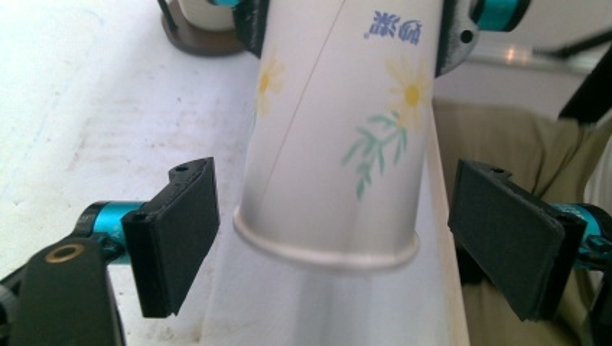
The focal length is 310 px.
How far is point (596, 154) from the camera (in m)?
0.301
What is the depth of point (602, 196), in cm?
26.2
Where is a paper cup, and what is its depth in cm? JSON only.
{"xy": [325, 212], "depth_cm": 10.2}
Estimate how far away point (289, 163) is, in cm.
10.4
